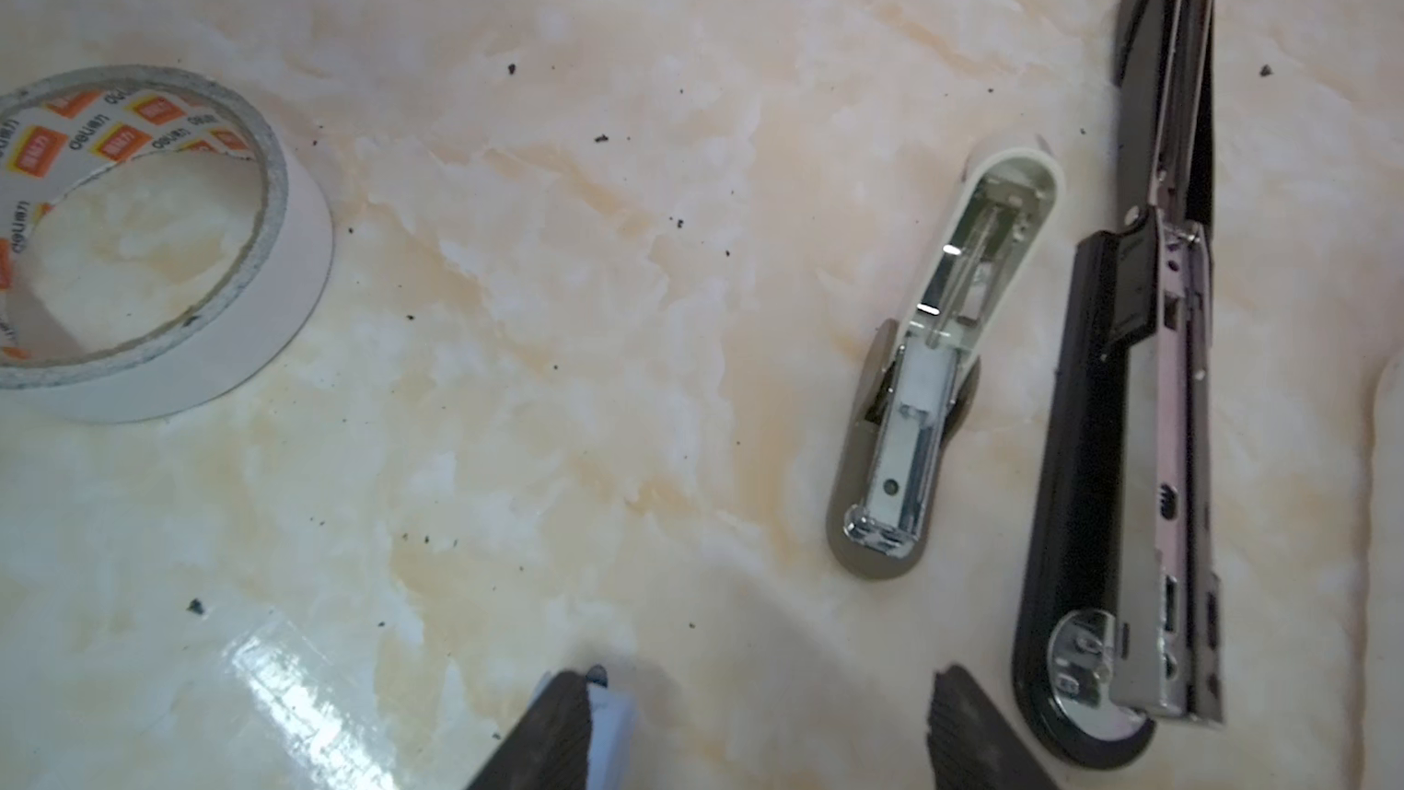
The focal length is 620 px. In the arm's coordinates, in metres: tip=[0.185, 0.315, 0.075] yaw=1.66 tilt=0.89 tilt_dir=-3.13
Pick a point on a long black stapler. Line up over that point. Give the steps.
Long black stapler: at (1122, 419)
Where the gripper would land: (724, 679)
Gap right in the image ≈ 0.115 m
Gap up in the image ≈ 0.063 m
Image right, in the arm's axes = (cos(yaw), sin(yaw)) = (cos(1.66), sin(1.66)) = (-0.089, 0.996)
Image up, in the arm's axes = (-sin(yaw), cos(yaw)) = (-0.996, -0.089)
Move = gap right * image right + gap up * image up = 0.115 * (-0.089, 0.996) + 0.063 * (-0.996, -0.089) = (-0.073, 0.109) m
New position = tip + move = (0.185, 0.315) + (-0.073, 0.109) = (0.112, 0.424) m
Distance to move = sqrt((-0.073)^2 + 0.109^2) = 0.131 m
Lined up before the move (within 0.02 m)? 0.131 >= 0.02, so no
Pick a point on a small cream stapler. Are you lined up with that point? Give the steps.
Small cream stapler: at (917, 389)
Where the gripper would land: (724, 679)
Gap right in the image ≈ 0.051 m
Gap up in the image ≈ 0.067 m
Image right, in the arm's axes = (cos(yaw), sin(yaw)) = (cos(1.66), sin(1.66)) = (-0.089, 0.996)
Image up, in the arm's axes = (-sin(yaw), cos(yaw)) = (-0.996, -0.089)
Move = gap right * image right + gap up * image up = 0.051 * (-0.089, 0.996) + 0.067 * (-0.996, -0.089) = (-0.071, 0.045) m
New position = tip + move = (0.185, 0.315) + (-0.071, 0.045) = (0.114, 0.360) m
Distance to move = sqrt((-0.071)^2 + 0.045^2) = 0.084 m
Lined up (within 0.02 m)? 0.084 >= 0.02, so no
